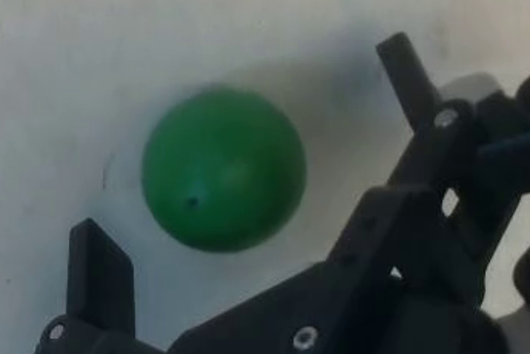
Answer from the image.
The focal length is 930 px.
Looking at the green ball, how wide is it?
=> 42 millimetres
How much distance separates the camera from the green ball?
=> 233 millimetres
